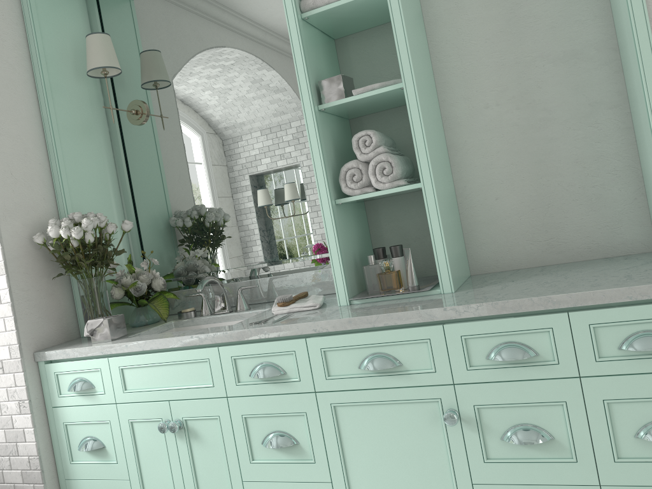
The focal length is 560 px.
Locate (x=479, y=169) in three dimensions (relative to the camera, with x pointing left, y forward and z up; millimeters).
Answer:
(-704, 2584, 234)

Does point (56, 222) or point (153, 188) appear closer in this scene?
point (56, 222)

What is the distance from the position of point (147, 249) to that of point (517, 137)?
215cm

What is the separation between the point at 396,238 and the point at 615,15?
1319mm

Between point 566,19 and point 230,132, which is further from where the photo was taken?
point 230,132

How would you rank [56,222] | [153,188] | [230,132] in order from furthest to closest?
[153,188], [230,132], [56,222]

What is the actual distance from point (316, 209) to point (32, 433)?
1727 millimetres

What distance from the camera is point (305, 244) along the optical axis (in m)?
2.94

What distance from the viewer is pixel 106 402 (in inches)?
101

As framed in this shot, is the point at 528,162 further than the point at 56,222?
No

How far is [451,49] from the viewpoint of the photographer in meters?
2.60

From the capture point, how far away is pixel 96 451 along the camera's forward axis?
263 cm

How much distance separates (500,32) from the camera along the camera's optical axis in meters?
2.51

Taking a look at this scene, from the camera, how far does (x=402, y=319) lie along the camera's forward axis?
2010 millimetres

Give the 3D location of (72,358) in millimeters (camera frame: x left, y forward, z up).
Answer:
(1209, 2694, -656)

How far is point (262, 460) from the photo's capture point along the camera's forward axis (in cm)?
228

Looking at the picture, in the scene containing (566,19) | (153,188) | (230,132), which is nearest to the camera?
(566,19)

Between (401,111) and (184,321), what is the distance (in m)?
1.55

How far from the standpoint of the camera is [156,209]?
329 centimetres

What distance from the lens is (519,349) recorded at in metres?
1.85

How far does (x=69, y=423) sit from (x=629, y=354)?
94.8 inches

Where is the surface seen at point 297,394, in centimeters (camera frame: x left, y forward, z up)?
(11, 220, -68)

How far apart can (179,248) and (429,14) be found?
1841 millimetres
